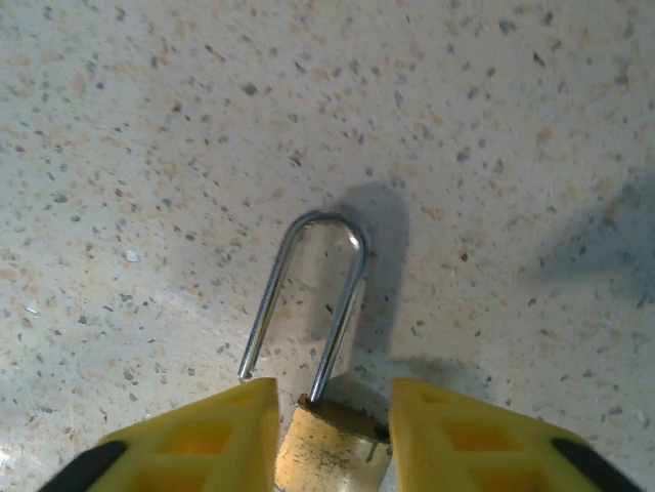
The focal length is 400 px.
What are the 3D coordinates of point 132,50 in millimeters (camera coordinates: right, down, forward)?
(-59, -60, 119)

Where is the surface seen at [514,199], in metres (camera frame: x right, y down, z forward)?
(0.050, -0.014, 0.108)

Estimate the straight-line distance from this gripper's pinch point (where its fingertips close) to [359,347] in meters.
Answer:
0.03

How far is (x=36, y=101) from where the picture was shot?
12.5 centimetres

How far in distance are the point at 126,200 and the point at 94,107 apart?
0.099ft

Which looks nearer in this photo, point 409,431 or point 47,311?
point 409,431

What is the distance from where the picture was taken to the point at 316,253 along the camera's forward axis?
0.12 metres

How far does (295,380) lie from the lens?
121 mm

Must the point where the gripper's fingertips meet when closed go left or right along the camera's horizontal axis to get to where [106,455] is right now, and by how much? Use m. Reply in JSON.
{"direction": "left", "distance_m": 0.035}

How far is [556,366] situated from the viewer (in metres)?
0.11

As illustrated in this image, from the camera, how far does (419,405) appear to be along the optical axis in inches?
2.96

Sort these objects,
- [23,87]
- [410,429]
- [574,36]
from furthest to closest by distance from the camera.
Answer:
[23,87]
[574,36]
[410,429]

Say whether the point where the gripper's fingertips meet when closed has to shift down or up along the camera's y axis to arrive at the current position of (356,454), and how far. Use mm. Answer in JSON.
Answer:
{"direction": "down", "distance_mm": 20}

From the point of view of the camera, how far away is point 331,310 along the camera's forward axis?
118 millimetres

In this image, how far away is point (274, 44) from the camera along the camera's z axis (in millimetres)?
113

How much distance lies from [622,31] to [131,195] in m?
0.14

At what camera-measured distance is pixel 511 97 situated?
0.10 meters

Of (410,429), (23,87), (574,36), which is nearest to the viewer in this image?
(410,429)

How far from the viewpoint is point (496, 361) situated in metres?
0.11

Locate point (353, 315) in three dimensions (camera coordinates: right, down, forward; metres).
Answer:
(0.007, 0.019, 0.117)

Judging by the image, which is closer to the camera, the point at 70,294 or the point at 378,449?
the point at 378,449

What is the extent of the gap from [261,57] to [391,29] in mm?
37

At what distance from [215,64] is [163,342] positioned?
8.6cm

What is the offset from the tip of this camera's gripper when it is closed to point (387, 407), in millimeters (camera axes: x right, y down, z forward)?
(16, 12, 25)

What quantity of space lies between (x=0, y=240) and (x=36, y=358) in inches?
1.62

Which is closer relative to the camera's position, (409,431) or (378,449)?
(409,431)

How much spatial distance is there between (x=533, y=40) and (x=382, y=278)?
7.4 centimetres
